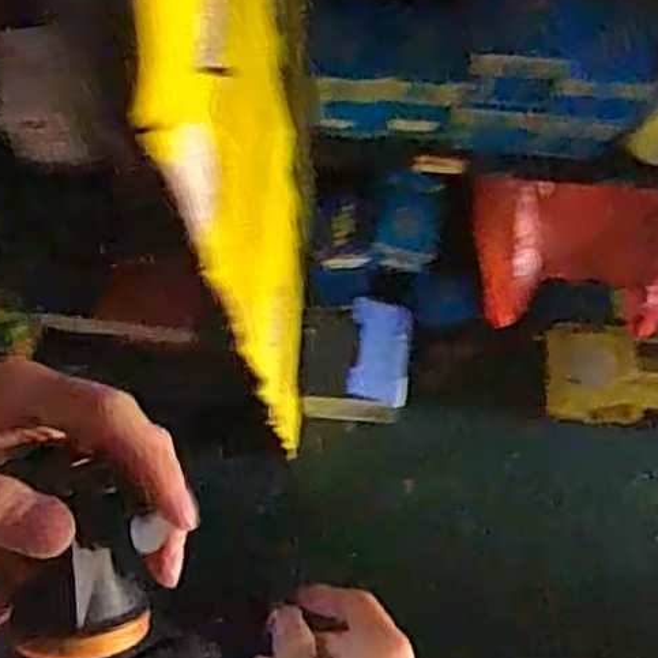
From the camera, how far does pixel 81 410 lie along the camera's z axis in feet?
1.015

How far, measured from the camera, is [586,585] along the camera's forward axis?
1.780 metres

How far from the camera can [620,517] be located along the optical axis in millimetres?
1781

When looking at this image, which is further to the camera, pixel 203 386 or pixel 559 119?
pixel 203 386

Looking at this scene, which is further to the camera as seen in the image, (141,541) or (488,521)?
(488,521)

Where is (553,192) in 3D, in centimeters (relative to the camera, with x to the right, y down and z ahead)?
(32.0, -19.4, 122.5)

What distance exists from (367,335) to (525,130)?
1.981 ft

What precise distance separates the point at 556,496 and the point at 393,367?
60.7 centimetres

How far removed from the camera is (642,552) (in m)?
1.749

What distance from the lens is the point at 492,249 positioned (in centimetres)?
128.8

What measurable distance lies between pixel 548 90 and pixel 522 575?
1257 mm

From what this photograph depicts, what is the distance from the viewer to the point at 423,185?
1.194m

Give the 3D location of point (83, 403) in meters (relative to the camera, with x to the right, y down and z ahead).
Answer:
(-0.090, 0.028, 0.310)

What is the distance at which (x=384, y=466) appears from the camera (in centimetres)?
196.5

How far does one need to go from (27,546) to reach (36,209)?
0.437 meters

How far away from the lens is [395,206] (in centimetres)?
121.7

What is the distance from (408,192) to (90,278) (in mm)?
592

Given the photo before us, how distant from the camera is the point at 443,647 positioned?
5.880ft

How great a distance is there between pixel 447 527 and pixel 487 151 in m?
1.134

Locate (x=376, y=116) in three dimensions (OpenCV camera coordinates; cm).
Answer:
(5.0, -22.2, 89.7)

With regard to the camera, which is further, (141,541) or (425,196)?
(425,196)

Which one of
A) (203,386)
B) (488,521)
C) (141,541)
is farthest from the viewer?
(488,521)

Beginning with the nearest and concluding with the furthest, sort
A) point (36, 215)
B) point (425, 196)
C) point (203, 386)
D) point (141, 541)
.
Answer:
point (141, 541)
point (36, 215)
point (203, 386)
point (425, 196)
